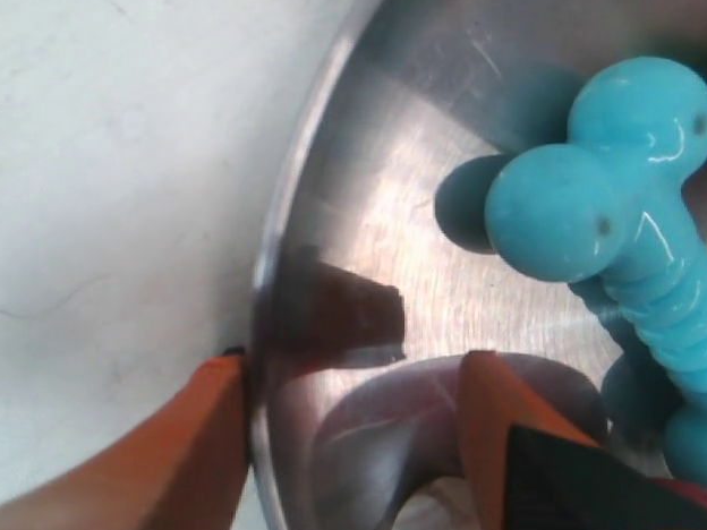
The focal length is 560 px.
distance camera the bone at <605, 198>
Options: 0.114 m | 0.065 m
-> 0.114 m
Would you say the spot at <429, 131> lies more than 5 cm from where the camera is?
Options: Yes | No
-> Yes
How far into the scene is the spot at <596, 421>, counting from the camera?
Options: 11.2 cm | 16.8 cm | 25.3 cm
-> 16.8 cm
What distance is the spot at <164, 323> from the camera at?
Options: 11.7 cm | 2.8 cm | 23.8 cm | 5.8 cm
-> 11.7 cm
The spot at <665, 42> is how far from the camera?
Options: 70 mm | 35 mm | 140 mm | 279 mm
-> 140 mm
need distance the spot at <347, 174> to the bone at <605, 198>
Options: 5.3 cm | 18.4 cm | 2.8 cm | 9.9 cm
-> 5.3 cm
